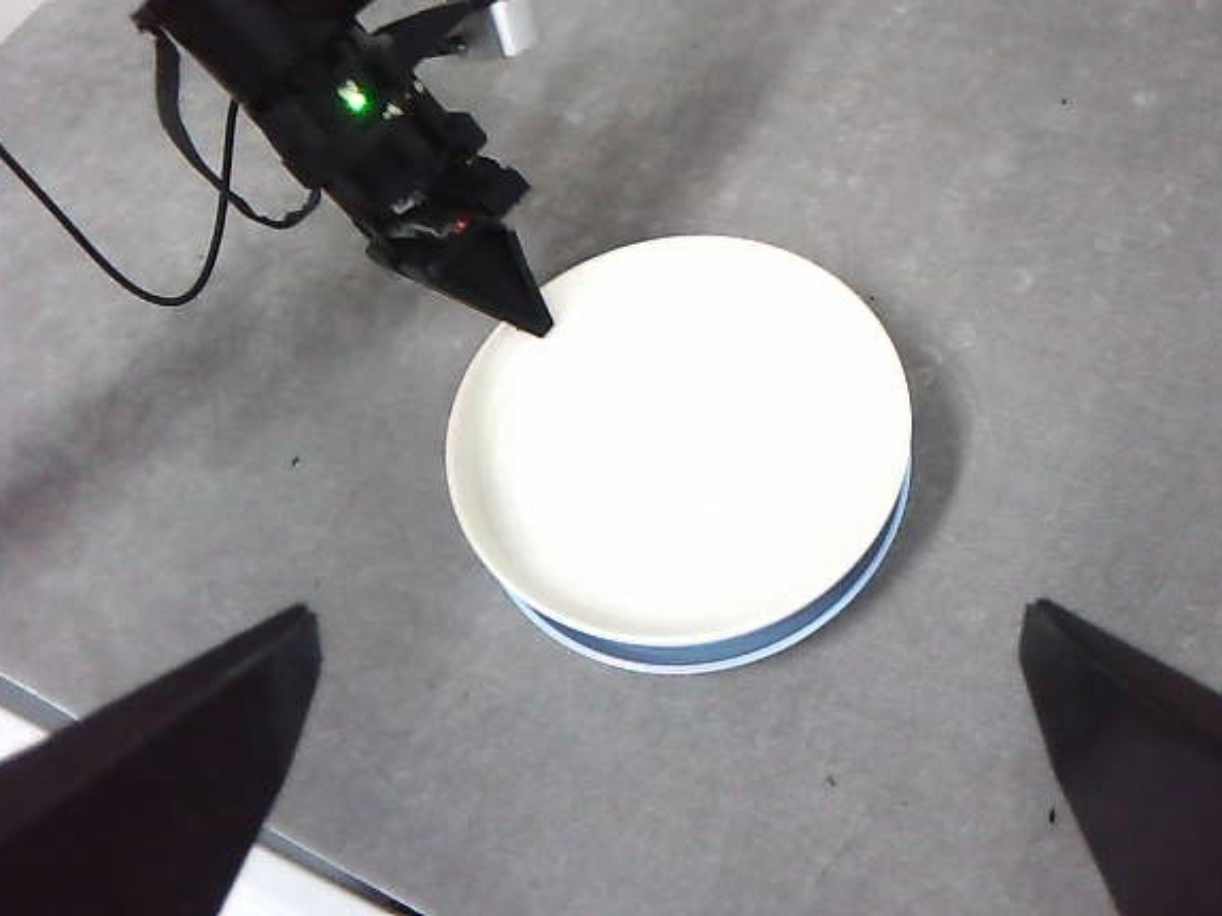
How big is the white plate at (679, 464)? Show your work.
True span ≈ 20.2 cm
Edges: (447, 440), (908, 440)
Span in the image = 908 - 447 = 461 px
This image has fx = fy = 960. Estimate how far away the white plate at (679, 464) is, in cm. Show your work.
Depth = focal length × true span / span in the image = 960 × 20.2 / 461 = 42.1 cm
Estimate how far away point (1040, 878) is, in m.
0.348
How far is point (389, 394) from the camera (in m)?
0.512
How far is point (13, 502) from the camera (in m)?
0.525
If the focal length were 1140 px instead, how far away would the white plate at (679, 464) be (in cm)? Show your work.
Depth = focal length × true span / span in the image = 1140 × 20.2 / 461 = 50.0 cm
